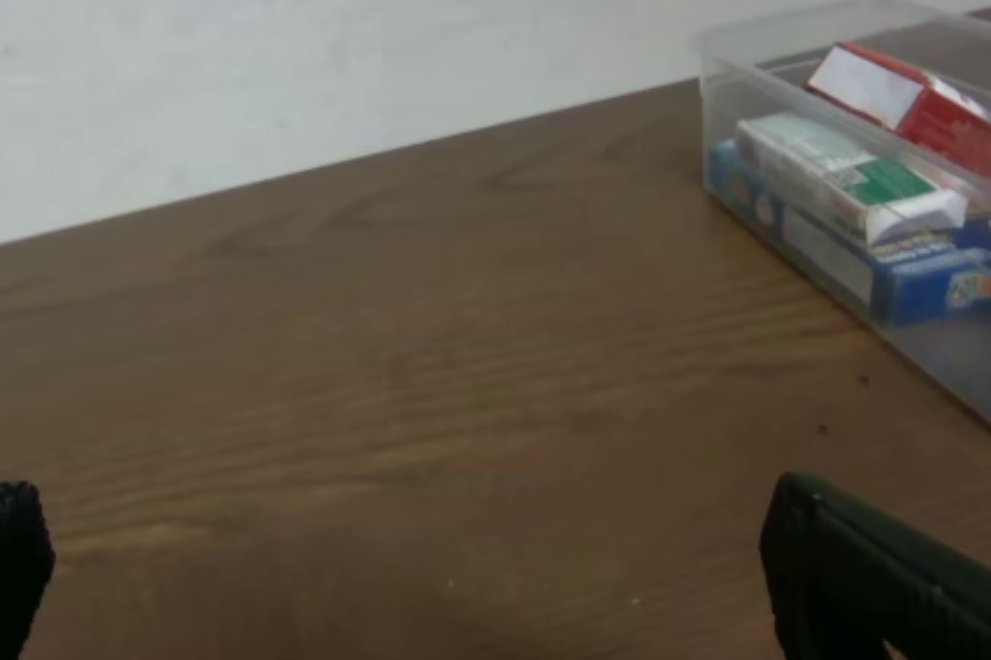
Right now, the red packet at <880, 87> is 38.7 cm from the gripper tips.
